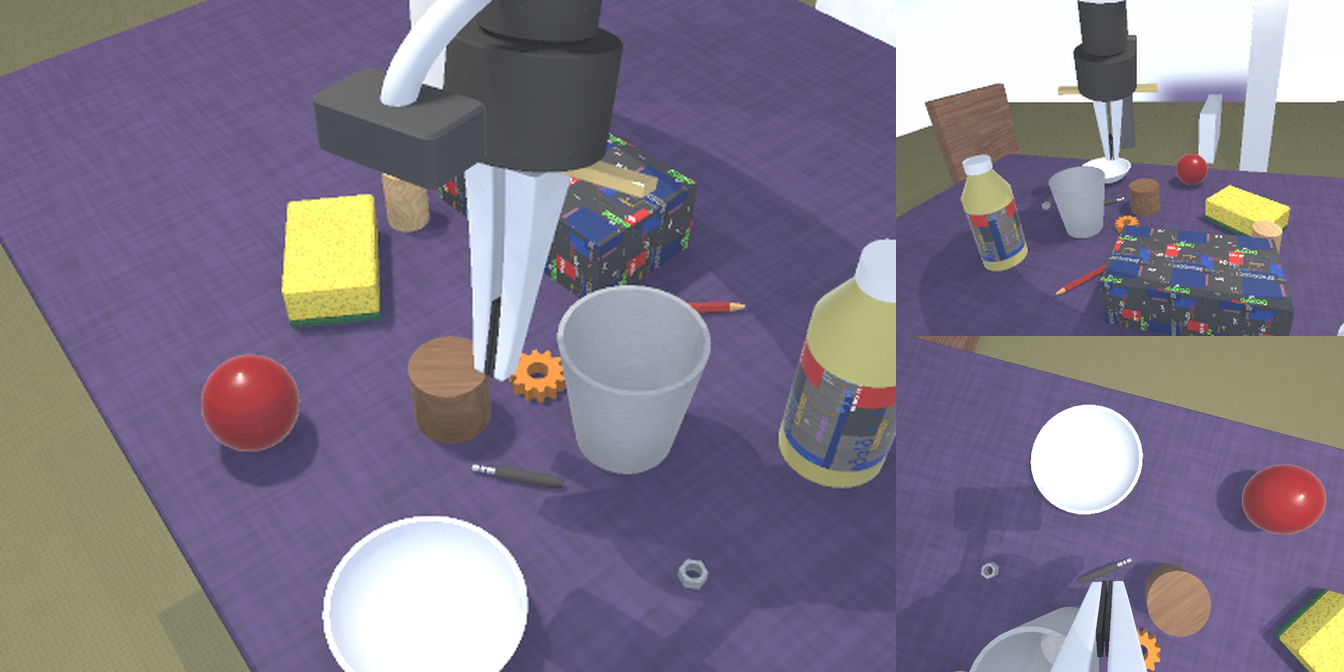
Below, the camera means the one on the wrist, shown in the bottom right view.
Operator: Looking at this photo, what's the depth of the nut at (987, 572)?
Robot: Approx. 0.232 meters.
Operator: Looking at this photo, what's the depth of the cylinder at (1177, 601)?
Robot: Approx. 0.180 meters.
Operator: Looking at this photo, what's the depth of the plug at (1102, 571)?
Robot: Approx. 0.221 meters.
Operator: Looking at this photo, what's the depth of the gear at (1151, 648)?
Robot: Approx. 0.208 meters.
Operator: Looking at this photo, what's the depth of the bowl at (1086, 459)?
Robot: Approx. 0.239 meters.
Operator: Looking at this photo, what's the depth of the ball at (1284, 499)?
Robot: Approx. 0.174 meters.
